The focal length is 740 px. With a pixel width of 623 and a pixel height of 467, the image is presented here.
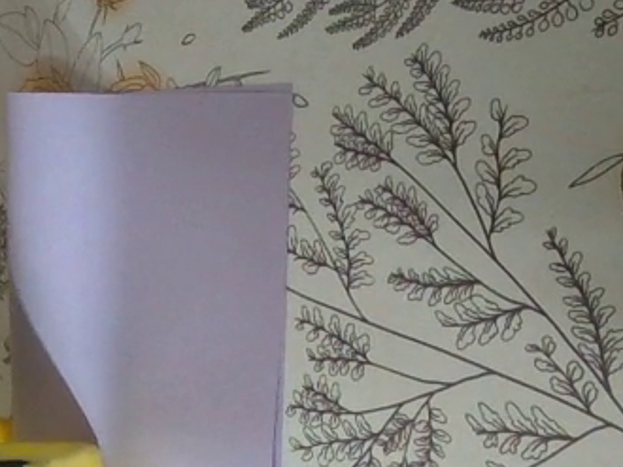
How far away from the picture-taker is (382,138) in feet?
0.479

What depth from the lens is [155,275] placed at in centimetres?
18.7

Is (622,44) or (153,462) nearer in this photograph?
(622,44)

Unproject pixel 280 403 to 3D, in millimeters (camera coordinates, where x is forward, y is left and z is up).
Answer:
(166, 7, -39)

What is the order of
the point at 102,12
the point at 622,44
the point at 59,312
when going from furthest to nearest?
the point at 59,312 > the point at 102,12 > the point at 622,44

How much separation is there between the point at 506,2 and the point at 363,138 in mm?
35

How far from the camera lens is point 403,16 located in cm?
14.1

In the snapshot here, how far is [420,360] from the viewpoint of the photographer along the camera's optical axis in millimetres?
145

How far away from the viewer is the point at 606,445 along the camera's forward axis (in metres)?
0.126

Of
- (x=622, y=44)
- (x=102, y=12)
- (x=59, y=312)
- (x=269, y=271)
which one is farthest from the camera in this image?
(x=59, y=312)

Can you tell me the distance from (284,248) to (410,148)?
0.036 meters

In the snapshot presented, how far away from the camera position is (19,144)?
21.8cm

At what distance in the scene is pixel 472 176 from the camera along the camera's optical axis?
13.6 centimetres

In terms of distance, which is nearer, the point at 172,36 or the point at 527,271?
the point at 527,271

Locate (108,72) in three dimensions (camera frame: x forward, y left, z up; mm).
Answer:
(191, 54, 42)

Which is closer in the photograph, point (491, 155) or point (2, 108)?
point (491, 155)

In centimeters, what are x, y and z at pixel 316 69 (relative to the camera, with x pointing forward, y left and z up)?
(15.3, -0.1, 3.3)

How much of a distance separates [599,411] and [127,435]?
0.412 ft

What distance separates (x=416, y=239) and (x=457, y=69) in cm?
3.2

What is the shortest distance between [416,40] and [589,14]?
1.17 inches

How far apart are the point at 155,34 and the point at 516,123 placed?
0.302 feet

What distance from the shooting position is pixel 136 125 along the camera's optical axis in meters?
0.186

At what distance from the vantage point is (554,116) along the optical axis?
0.127 meters
